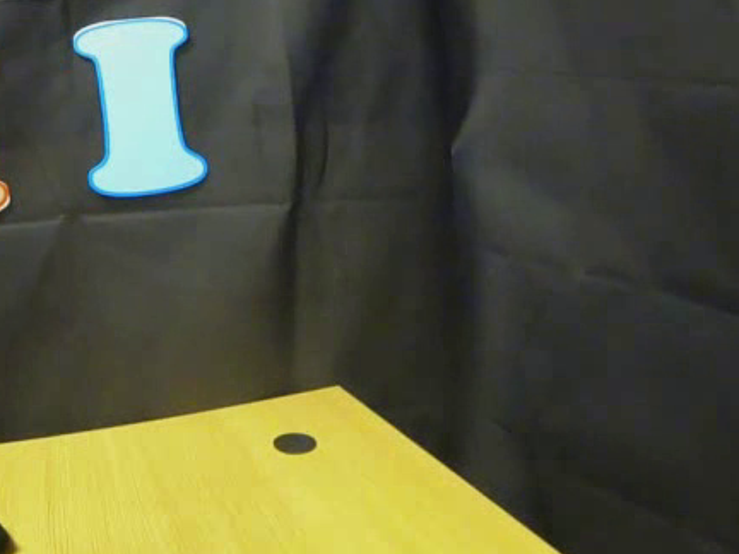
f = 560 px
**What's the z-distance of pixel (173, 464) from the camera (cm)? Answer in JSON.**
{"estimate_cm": 57.3}

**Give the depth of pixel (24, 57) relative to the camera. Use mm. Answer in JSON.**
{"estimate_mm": 630}

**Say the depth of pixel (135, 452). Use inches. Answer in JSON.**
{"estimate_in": 23.4}

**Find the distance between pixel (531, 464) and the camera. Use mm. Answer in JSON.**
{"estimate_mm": 995}

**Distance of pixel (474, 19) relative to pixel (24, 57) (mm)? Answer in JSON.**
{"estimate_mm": 756}

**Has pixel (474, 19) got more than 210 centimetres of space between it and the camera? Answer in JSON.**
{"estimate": false}

